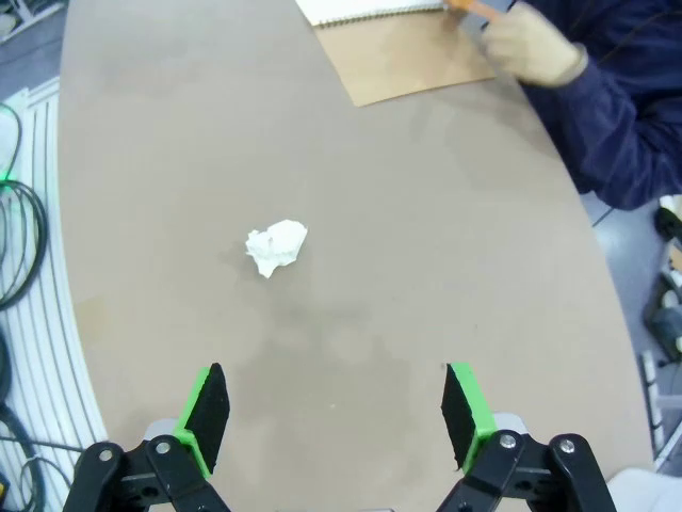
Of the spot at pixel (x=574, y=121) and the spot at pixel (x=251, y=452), the spot at pixel (x=574, y=121) is higher.
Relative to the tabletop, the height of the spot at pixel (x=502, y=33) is 93 millimetres.
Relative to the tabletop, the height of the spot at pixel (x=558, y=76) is 88 millimetres.
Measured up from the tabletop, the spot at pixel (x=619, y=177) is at 37 millimetres.
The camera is 360 millimetres above the tabletop.
